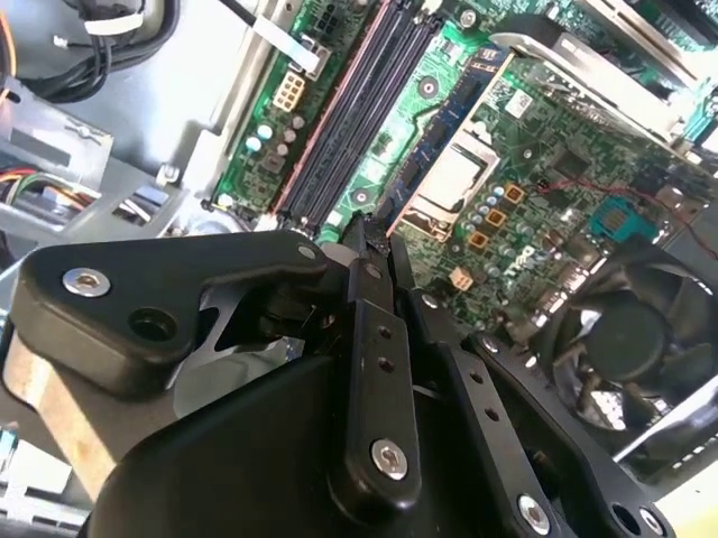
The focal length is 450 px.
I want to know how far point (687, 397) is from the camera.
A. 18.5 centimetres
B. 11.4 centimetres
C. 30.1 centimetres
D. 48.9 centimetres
A.
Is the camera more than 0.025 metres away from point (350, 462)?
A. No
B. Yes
B.
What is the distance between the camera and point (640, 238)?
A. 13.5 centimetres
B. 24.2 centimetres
B.
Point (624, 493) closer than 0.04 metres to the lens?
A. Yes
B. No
B.
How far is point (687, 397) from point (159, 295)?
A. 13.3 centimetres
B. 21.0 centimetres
B.
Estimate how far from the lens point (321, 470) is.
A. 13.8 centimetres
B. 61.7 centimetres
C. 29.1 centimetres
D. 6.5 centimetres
D.
